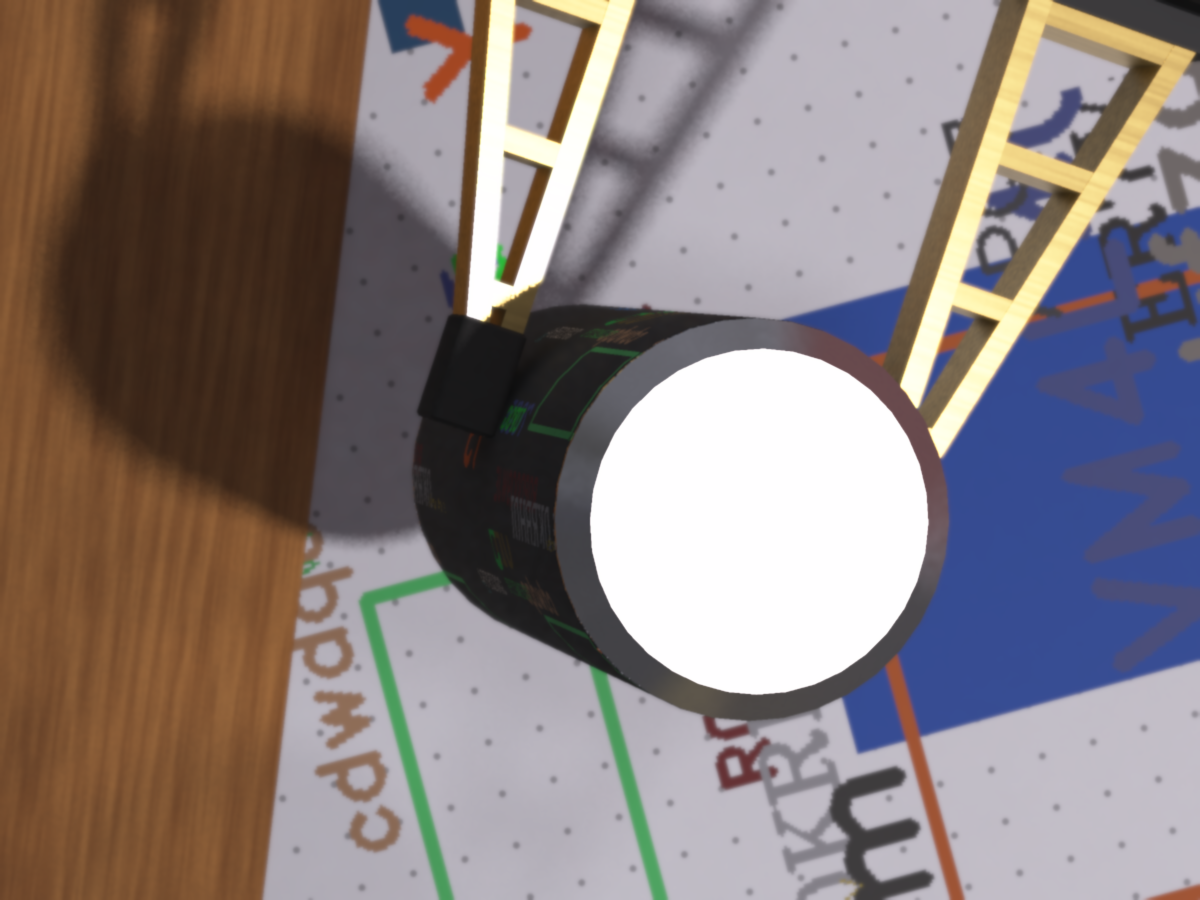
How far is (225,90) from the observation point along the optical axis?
2.924ft

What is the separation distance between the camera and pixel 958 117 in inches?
35.23

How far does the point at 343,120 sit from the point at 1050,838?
18.6 cm

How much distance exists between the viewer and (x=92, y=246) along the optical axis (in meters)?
0.89

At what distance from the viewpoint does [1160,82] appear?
69.5cm

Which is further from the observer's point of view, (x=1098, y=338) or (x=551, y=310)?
(x=1098, y=338)

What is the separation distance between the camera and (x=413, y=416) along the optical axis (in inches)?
35.00

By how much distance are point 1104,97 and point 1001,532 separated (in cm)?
8.4

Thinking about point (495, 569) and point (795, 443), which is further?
point (495, 569)

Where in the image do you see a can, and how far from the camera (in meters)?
(695, 507), 0.625 meters

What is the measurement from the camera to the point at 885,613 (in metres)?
0.63

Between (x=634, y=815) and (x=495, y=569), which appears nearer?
(x=495, y=569)

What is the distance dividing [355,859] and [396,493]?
0.07m

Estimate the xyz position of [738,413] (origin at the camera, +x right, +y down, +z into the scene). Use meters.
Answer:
(0.018, -0.005, 0.625)

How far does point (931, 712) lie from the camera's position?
2.914 feet

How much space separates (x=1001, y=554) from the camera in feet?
2.92

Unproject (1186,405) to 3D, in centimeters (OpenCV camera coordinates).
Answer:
(10.9, -0.8, 89.3)
